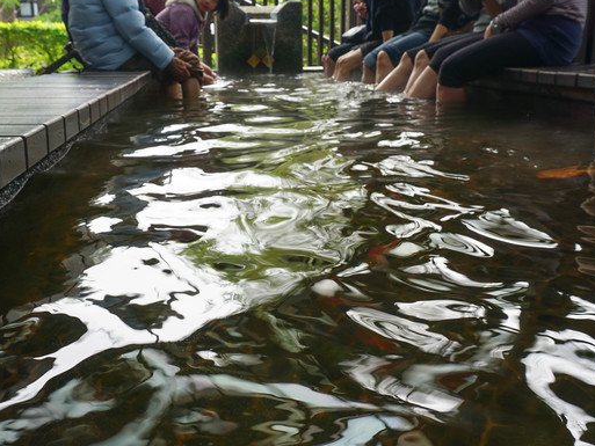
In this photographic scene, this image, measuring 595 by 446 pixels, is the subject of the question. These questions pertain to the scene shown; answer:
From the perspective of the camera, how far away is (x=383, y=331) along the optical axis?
1.22m

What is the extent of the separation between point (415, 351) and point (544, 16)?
384 centimetres

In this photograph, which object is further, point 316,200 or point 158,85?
point 158,85

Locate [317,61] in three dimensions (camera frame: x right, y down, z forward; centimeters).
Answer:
(34, -282, 1167)

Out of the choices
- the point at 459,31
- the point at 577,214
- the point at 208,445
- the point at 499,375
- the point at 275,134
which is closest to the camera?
the point at 208,445

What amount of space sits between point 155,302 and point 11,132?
1.27 meters

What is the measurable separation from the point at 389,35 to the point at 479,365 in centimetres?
676

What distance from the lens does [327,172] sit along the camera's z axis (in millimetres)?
2587

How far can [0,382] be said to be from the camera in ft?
3.45

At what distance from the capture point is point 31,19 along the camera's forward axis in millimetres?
20617

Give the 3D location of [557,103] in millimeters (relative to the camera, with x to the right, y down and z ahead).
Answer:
(1573, -725, 4116)

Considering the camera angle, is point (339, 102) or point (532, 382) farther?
point (339, 102)

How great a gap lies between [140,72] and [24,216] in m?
3.79

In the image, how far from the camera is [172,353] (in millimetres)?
1134

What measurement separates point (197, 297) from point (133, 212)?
0.75m

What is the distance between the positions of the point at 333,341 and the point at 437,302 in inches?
10.6

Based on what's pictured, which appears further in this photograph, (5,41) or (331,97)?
(5,41)

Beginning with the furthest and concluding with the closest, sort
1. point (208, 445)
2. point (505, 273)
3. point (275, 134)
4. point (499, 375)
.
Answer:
point (275, 134) > point (505, 273) > point (499, 375) > point (208, 445)

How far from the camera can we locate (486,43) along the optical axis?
4.37 m

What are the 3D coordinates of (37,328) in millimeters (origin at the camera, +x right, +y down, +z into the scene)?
(-490, 199, 1239)

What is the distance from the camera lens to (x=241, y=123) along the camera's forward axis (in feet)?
13.3

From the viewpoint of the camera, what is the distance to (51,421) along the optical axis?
95 centimetres

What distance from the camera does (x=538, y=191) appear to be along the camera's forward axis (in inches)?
88.2
